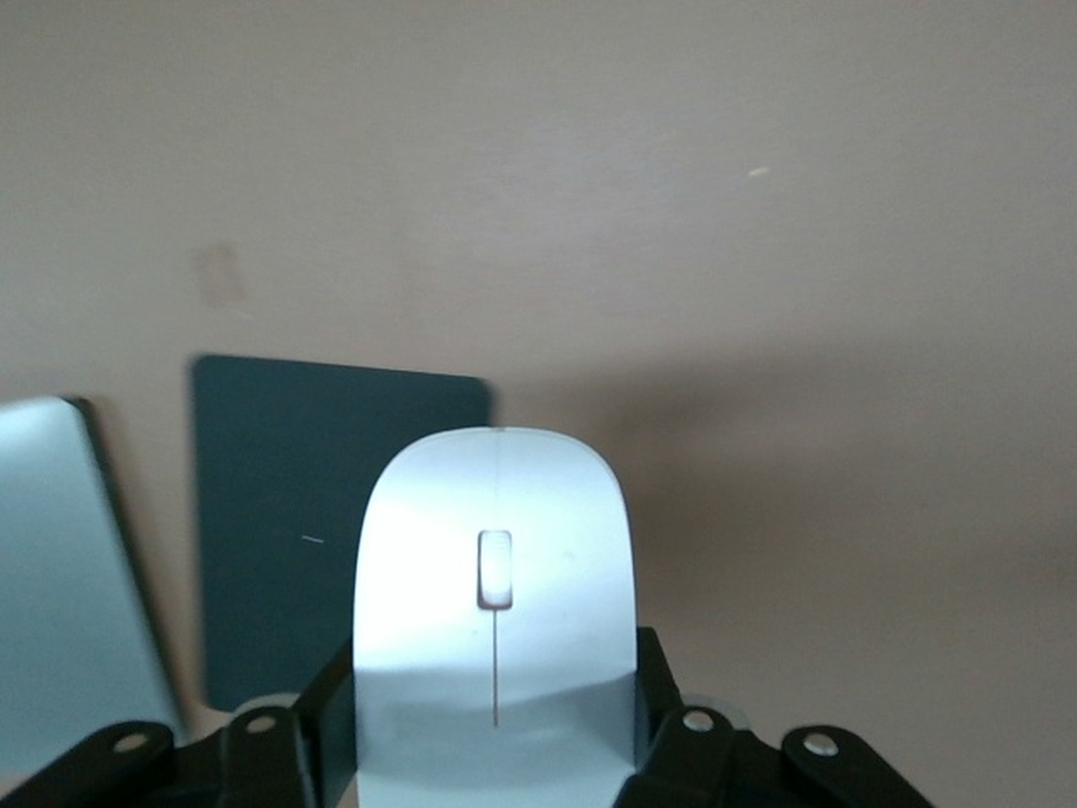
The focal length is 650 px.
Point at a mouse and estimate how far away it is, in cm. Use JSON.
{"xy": [495, 623], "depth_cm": 13.3}
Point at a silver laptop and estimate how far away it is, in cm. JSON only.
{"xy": [79, 652], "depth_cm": 36.3}
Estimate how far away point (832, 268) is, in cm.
29.4
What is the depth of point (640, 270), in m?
0.30
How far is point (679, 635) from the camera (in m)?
0.34
